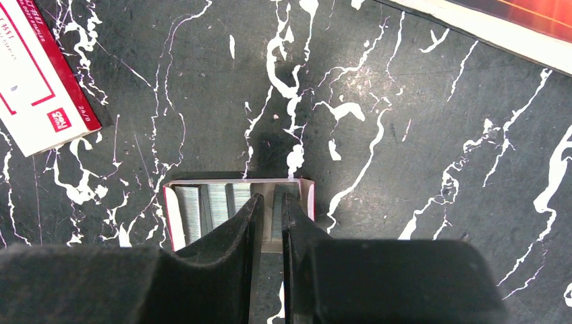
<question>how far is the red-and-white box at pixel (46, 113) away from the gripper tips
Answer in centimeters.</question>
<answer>11.6 cm</answer>
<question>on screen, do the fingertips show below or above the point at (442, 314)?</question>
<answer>above</answer>
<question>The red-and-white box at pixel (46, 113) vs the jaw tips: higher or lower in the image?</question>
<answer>higher</answer>
